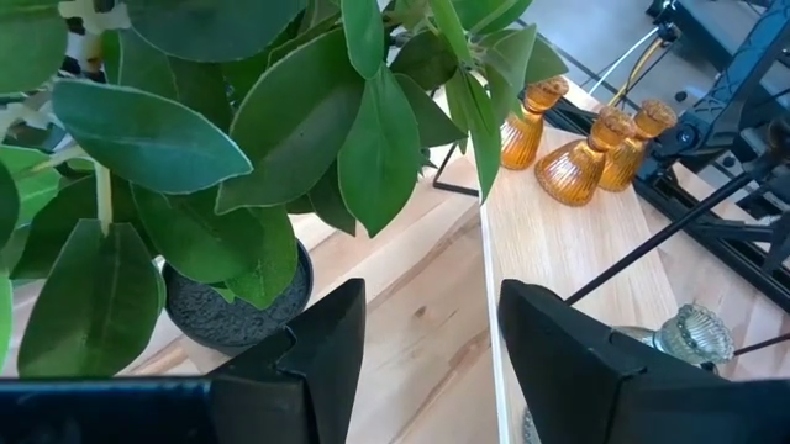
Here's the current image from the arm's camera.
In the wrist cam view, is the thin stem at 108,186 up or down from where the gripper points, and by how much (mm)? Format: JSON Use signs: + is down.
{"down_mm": -32}
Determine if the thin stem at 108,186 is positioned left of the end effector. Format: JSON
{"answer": true}
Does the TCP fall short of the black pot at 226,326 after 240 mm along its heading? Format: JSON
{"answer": false}
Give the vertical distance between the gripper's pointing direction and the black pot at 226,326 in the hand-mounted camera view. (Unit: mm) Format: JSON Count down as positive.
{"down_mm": 134}
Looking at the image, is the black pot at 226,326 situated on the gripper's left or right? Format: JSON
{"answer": "left"}
